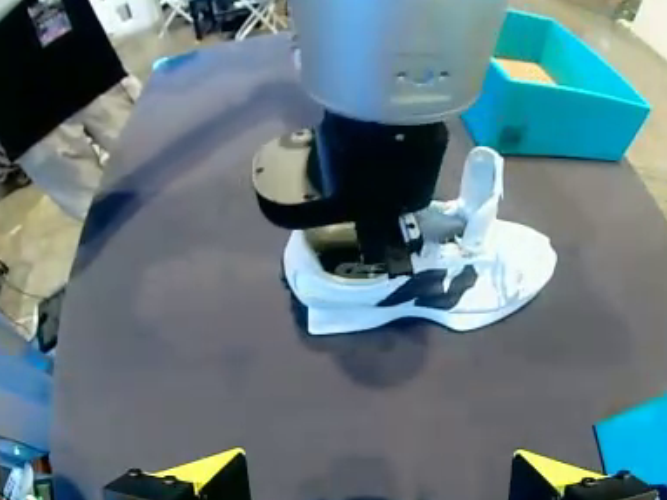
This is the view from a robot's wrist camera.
[request] Looking at this photo, would you say the spot at pixel (633, 392) is nearer to the camera than the spot at pixel (227, 216)?
[reply] Yep
[request] Please report the distance between the lens and the spot at pixel (434, 253). Reply in plain English.
[reply] Around 30.4 cm.
[request] how about the shoe at pixel (436, 277), is it farther than 20 cm from the camera
[reply] Yep
[request] Guess how far the spot at pixel (354, 32) is from the lens. Reply in plain English.
[reply] It's about 12.5 cm away.
[request] Which of the spot at pixel (229, 211) and the spot at pixel (208, 129) is at the front, depth-wise? Reply in plain English.
[reply] The spot at pixel (229, 211).
[request] Distance, the shoe at pixel (436, 277) to the spot at pixel (633, 392)? Reply in plain English.
[reply] ~28.8 cm
[request] What is the depth value of the spot at pixel (598, 91)? Reply in plain English.
[reply] Looks like 53.4 cm.
